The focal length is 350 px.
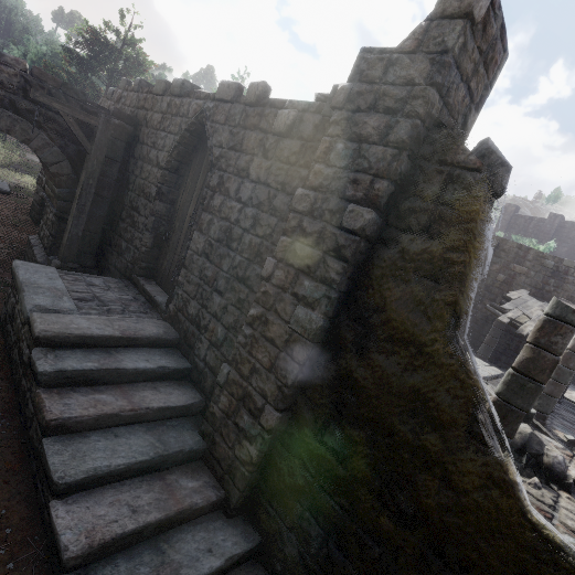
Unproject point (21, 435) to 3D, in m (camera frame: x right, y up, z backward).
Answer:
(-3.92, -2.19, -5.33)

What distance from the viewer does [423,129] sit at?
408 cm

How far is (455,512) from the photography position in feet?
10.8

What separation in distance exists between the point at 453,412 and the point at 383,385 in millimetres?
791

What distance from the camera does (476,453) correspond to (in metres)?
3.29

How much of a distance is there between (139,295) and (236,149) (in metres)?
4.19

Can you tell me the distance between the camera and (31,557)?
3.98 meters

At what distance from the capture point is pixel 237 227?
6369 mm

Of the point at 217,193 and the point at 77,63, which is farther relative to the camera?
the point at 77,63

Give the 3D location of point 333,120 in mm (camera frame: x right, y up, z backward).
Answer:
(627, 2213, -4758)

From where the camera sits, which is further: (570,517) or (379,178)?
(570,517)

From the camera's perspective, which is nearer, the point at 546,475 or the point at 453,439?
the point at 453,439

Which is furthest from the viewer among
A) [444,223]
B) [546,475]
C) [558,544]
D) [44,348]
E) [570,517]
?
[546,475]

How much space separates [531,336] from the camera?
5.55m

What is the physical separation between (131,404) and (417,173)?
508cm

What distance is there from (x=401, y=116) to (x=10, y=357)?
7633mm

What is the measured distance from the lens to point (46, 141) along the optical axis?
872 cm

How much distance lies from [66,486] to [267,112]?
608 cm

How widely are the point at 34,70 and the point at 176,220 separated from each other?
4.35m

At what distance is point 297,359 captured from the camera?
180 inches

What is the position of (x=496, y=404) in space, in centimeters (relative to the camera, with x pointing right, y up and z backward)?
(344, -193, -560)

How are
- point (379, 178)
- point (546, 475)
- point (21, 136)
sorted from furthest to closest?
point (21, 136), point (546, 475), point (379, 178)

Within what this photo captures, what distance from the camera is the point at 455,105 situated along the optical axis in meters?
4.28
